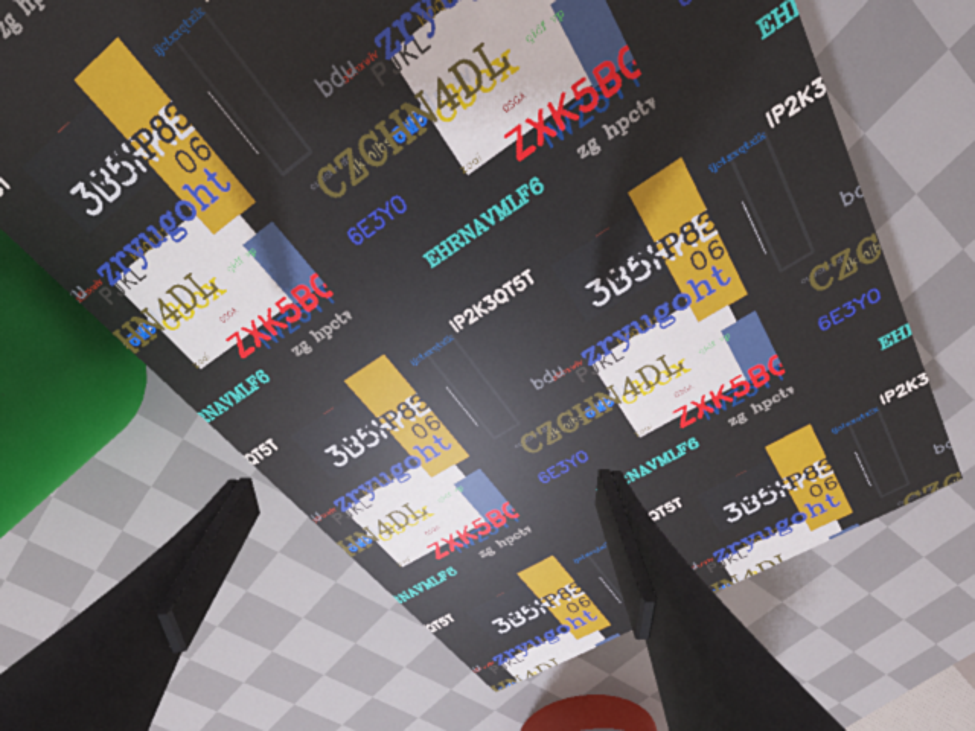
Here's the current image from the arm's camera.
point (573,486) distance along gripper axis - 1.6 inches
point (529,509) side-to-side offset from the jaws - 1.0 inches to the right
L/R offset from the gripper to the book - 0.5 inches to the right
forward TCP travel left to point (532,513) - 1.6 inches
